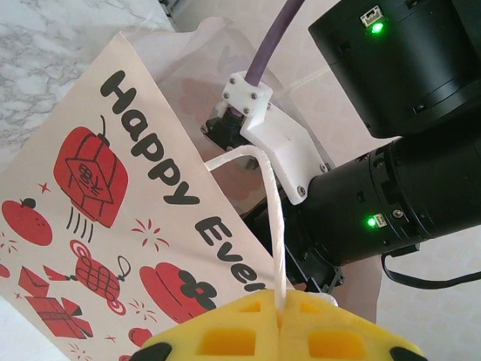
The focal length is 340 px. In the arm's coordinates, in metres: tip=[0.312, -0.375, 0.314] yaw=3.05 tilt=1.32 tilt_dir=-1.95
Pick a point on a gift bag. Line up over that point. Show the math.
Gift bag: pixel (125, 241)
Spot straight below the gripper: left of the image
Gap right in the image ≈ -0.005 m (measured in the arm's xy plane; from this camera angle, the point appears right of the landing spot)
Gap up in the image ≈ 0.068 m
Image right, in the arm's axes = (cos(yaw), sin(yaw)) = (cos(3.05), sin(3.05)) = (-0.996, 0.091)
Image up, in the arm's axes = (-sin(yaw), cos(yaw)) = (-0.091, -0.996)
Move = gap right · image right + gap up · image up = -0.005 · (-0.996, 0.091) + 0.068 · (-0.091, -0.996) = (-0.001, -0.068) m
Goal = tip + move = (0.312, -0.375) + (-0.001, -0.068) = (0.311, -0.443) m
Length of the move = √((-0.001)² + (-0.068)²) = 0.068 m
Lined up already (within 0.02 m)? 0.068 ≥ 0.02, so no
